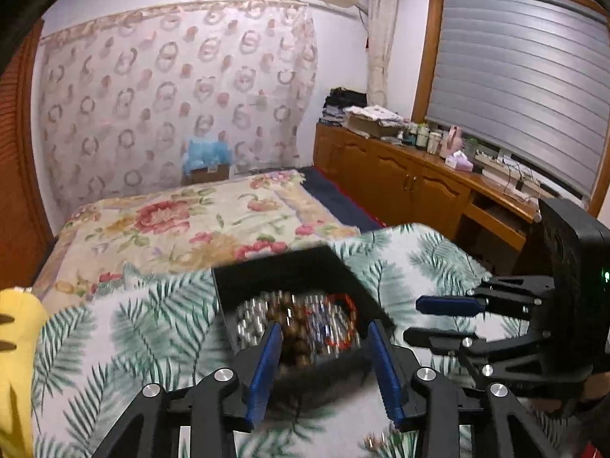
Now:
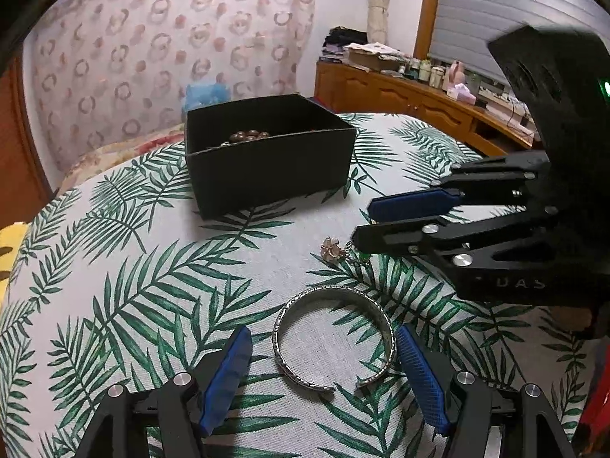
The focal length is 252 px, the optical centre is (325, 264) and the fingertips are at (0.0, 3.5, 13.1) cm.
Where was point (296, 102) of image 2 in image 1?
[318, 255]
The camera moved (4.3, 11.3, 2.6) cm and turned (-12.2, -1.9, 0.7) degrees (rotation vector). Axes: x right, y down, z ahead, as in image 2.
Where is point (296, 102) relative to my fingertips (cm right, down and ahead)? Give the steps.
In image 1: (318, 255)
Lens distortion: too large to triangulate
Depth by eye ≈ 23.8 cm
Right of the camera ≈ -3.3 cm
Down from the camera ≈ -18.0 cm
Offset = (right, down, depth) − fingertips = (-3.3, -18.0, 23.8) − (0.0, 3.5, 13.1) = (-3.3, -21.5, 10.7) cm
Between the fingers? no
